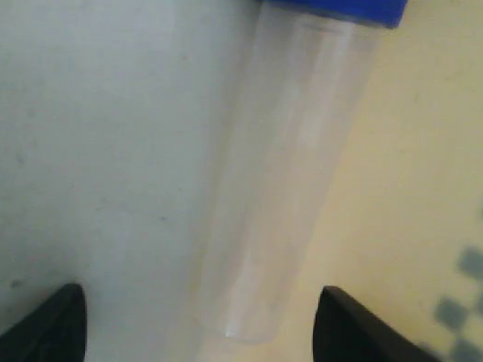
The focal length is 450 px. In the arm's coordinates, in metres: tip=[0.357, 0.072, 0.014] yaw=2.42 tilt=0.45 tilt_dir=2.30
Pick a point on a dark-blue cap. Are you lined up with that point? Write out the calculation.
Dark-blue cap: at (362, 12)
Where the gripper would land: (186, 295)
Gap right in the picture ≈ 0.025 m
Gap up in the picture ≈ 0.076 m
Picture right, in the arm's axes = (cos(yaw), sin(yaw)) = (cos(2.42), sin(2.42)) = (-0.751, 0.661)
Picture up, in the arm's axes = (-sin(yaw), cos(yaw)) = (-0.661, -0.751)
Move = gap right × picture right + gap up × picture up = 0.025 × (-0.751, 0.661) + 0.076 × (-0.661, -0.751) = (-0.069, -0.041) m
Goal = tip + move = (0.357, 0.072) + (-0.069, -0.041) = (0.288, 0.031) m
Distance to move = √((-0.069)² + (-0.041)²) = 0.080 m
Lined up (within 0.02 m)? 0.080 ≥ 0.02, so no
